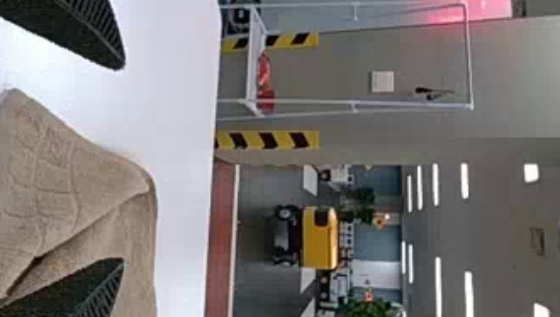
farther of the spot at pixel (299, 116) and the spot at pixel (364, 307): spot at pixel (364, 307)
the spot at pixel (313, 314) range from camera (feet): 26.3
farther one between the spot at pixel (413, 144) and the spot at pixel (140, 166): spot at pixel (413, 144)
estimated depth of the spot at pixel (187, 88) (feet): 1.7
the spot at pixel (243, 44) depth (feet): 7.7
